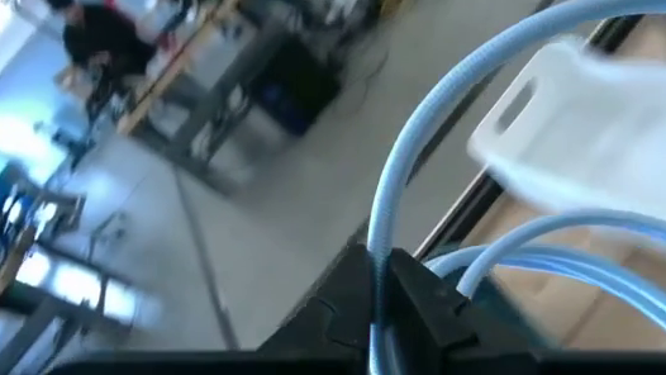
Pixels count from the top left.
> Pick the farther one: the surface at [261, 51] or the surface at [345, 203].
surface at [261, 51]
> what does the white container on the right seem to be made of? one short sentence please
it looks like it's made of plastic.
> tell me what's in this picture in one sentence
a tilted, blurry view of a workshop with a pale blue cable looping past a dark gripper, a white bin on a brown surface to the right, and a person by a cluttered workbench in the background.
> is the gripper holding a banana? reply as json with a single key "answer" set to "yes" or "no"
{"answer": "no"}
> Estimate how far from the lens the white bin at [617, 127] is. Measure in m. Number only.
0.39
